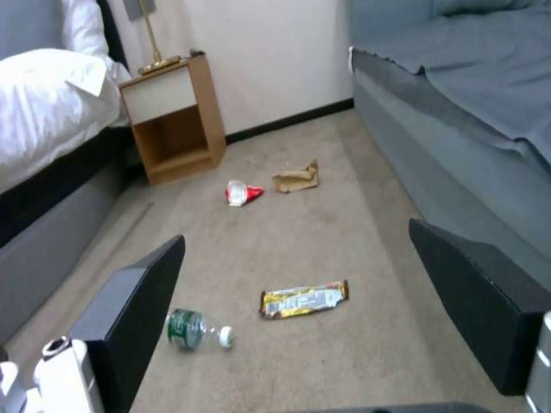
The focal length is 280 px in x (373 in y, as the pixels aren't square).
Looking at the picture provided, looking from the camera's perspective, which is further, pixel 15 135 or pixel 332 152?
pixel 332 152

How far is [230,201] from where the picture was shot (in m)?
1.147

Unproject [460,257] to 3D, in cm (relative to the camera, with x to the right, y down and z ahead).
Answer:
(6.2, 1.4, 9.4)

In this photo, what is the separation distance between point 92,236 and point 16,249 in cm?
36.9

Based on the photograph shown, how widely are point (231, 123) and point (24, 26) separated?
102.6 centimetres

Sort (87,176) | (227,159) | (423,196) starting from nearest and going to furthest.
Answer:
(423,196), (87,176), (227,159)

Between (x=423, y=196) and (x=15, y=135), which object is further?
(x=15, y=135)

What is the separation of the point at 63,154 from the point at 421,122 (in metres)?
1.234

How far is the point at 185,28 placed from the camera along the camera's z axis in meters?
1.632

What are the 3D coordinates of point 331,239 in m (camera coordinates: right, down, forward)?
(0.158, 0.078, 0.810)

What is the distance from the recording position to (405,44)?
91.5 cm

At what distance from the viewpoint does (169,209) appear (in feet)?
4.173

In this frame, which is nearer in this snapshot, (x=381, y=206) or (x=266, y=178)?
(x=381, y=206)

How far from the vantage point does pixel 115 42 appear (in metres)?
1.621

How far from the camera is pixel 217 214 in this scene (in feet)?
3.648

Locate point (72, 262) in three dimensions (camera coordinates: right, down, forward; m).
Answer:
(-0.785, 0.174, 1.093)

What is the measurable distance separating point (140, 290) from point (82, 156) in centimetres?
140.0

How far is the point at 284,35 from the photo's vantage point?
5.298 ft

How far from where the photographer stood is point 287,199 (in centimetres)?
106.0

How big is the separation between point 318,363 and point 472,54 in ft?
1.864

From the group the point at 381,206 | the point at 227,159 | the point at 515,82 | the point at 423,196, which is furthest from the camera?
the point at 227,159

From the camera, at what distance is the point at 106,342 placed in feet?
0.236

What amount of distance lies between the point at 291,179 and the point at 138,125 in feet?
3.033
